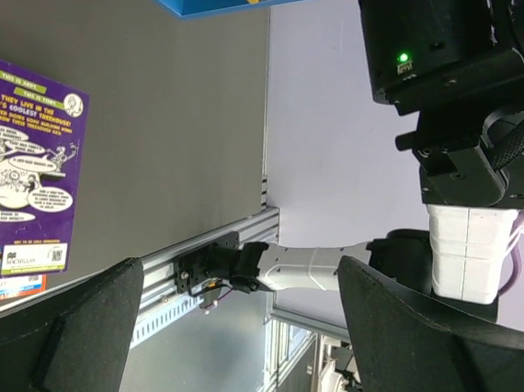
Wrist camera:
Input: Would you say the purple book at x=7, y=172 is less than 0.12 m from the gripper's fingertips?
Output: nope
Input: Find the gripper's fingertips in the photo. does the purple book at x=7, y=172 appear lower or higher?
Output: higher
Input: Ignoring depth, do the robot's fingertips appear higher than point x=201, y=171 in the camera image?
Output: nope
